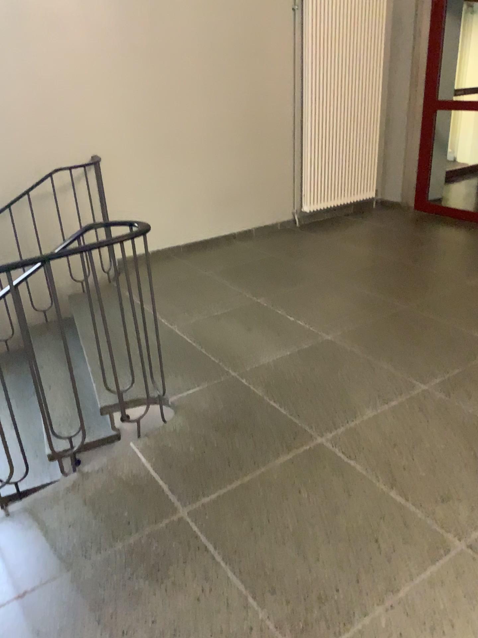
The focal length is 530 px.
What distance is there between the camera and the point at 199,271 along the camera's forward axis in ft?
14.1

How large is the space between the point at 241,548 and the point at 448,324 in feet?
6.69

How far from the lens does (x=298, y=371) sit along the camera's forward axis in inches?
110

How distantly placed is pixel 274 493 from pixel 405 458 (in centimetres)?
57

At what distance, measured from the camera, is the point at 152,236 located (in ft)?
15.2

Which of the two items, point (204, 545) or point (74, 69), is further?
point (74, 69)

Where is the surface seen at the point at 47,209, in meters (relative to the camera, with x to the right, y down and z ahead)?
(-1.44, -0.77, 3.98)

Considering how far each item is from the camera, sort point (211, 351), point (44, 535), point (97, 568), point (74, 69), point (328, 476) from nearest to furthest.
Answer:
1. point (97, 568)
2. point (44, 535)
3. point (328, 476)
4. point (211, 351)
5. point (74, 69)

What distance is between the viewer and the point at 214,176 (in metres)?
4.78

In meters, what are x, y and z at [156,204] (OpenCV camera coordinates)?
(-0.70, -0.92, 4.53)

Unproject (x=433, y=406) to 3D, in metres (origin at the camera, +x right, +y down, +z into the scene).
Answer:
(0.91, 0.44, 2.46)

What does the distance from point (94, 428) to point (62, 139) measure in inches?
91.8

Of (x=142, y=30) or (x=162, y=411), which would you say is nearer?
(x=162, y=411)

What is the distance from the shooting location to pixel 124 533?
1872 mm

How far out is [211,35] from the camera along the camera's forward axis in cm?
435

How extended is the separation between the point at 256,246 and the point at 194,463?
9.49 ft

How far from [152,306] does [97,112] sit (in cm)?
229

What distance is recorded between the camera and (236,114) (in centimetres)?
470

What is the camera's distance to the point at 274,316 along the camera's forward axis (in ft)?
11.2

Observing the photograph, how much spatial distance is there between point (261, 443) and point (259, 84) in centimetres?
357

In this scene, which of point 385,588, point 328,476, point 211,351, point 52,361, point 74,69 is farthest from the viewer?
point 74,69

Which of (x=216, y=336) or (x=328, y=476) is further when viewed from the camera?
(x=216, y=336)

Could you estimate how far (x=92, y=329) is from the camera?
2.27 m
